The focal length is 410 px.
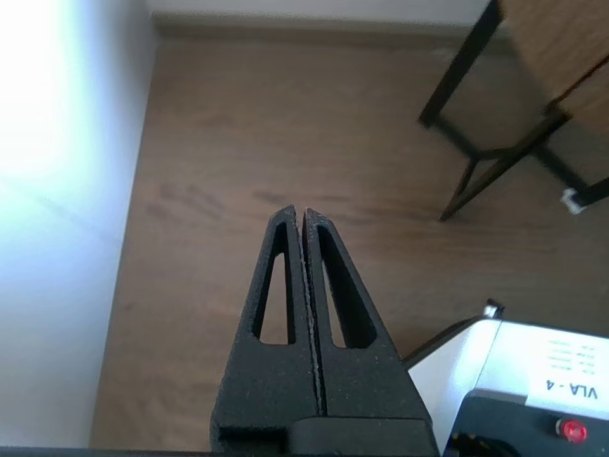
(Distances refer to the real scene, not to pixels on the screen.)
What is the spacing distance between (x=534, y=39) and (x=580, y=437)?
0.472 meters

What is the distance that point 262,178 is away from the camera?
37.41 inches

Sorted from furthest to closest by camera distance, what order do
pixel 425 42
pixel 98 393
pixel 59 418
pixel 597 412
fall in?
pixel 425 42 > pixel 98 393 > pixel 59 418 > pixel 597 412

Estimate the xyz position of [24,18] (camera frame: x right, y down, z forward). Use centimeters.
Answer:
(-36.0, -27.1, 50.0)

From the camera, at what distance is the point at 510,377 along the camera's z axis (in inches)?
22.08

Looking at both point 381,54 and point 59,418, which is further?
point 381,54

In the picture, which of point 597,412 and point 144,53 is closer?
point 597,412

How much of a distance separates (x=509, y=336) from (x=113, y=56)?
82.7 cm

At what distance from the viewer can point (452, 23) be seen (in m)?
0.956

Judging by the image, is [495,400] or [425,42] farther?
[425,42]

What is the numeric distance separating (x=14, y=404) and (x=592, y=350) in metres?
0.781

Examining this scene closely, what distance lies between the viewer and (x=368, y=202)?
0.927m

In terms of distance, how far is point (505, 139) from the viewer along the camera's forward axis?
954 millimetres

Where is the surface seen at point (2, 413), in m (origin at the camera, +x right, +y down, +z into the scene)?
(-0.406, 0.249, 0.513)

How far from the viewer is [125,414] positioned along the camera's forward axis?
2.685ft

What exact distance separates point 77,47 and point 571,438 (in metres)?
0.893

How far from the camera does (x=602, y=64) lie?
39.8 centimetres

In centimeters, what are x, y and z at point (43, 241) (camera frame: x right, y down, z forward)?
(-38.9, 1.9, 57.9)

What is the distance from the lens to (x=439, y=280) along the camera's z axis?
87.9cm

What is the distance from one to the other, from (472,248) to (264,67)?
0.644 metres

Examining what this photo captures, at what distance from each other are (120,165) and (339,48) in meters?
0.601

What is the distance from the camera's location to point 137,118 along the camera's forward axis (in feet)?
3.048

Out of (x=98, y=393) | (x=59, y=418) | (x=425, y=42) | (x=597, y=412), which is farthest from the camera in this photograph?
(x=425, y=42)
